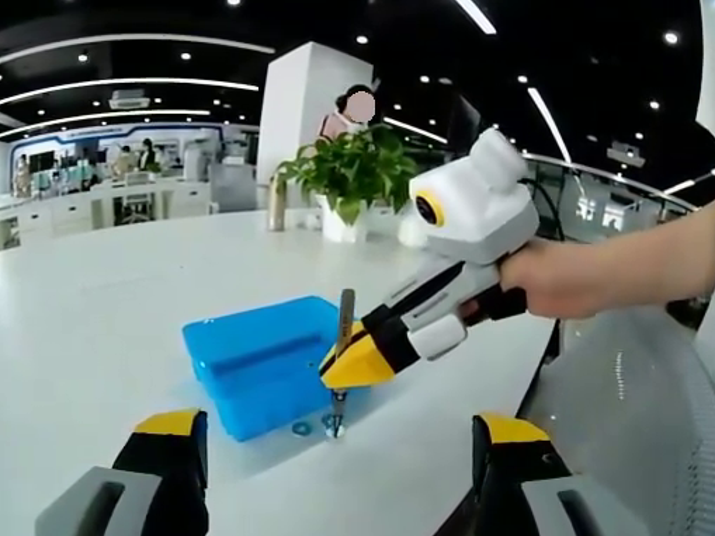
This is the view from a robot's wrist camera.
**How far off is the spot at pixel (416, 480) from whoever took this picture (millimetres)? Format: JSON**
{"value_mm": 180}

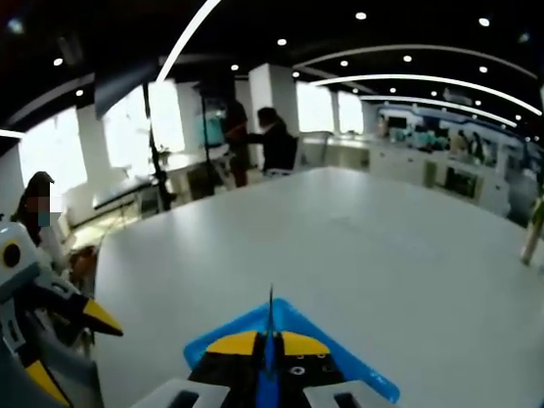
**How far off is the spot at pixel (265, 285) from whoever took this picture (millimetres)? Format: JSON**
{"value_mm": 307}

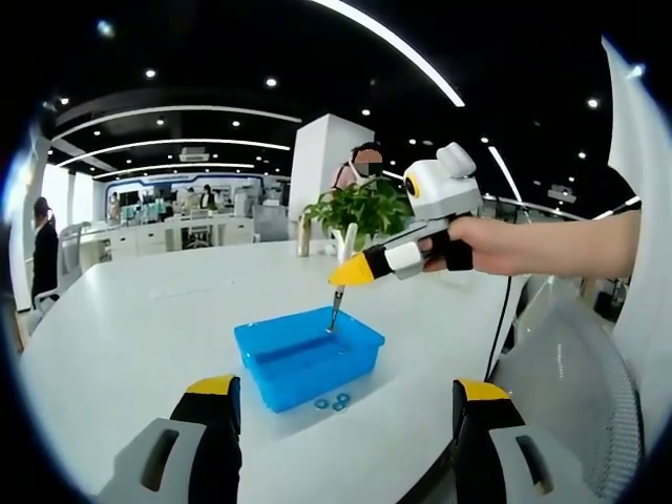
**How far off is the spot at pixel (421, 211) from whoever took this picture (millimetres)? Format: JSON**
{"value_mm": 231}

